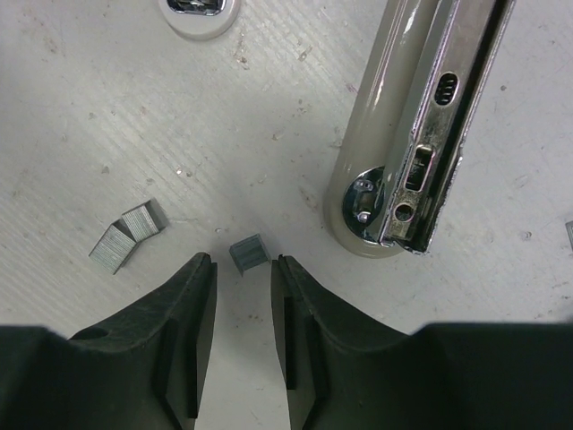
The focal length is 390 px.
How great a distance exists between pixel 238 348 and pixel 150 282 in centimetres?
4.7

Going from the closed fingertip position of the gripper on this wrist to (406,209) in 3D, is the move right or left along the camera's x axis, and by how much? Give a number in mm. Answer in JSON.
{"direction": "right", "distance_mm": 54}

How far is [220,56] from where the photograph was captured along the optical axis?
0.14 metres

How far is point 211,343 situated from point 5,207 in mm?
101

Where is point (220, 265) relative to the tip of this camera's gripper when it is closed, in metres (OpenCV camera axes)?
(-0.010, 0.002, 0.007)

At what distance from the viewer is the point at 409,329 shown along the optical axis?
165mm

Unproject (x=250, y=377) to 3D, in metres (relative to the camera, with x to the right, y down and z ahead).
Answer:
(-0.016, 0.071, 0.169)

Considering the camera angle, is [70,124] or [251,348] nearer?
[70,124]

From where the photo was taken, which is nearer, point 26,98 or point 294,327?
point 294,327

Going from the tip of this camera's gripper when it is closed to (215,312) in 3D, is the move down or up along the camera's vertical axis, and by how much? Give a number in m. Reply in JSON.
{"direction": "down", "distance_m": 0.022}

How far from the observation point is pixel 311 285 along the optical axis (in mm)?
109

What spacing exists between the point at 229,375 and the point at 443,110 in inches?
5.27

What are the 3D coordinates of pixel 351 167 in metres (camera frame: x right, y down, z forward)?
(0.023, -0.017, 0.141)

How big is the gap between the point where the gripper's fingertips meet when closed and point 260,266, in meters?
0.01

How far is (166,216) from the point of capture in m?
0.15

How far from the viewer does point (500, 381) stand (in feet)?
0.11

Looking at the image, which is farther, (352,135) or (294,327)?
(352,135)

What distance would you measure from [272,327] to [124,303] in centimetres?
6.4

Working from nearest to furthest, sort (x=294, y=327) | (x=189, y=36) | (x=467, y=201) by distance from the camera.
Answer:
(x=294, y=327), (x=189, y=36), (x=467, y=201)

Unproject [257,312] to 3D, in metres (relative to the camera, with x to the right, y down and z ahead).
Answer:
(-0.012, 0.040, 0.161)

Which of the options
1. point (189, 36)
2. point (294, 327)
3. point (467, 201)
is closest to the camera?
point (294, 327)

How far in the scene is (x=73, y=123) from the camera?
0.14 m

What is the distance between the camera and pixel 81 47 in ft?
0.44

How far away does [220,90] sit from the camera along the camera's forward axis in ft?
0.45

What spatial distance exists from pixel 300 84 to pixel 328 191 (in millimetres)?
40

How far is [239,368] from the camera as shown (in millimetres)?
168

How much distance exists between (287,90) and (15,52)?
0.10 m
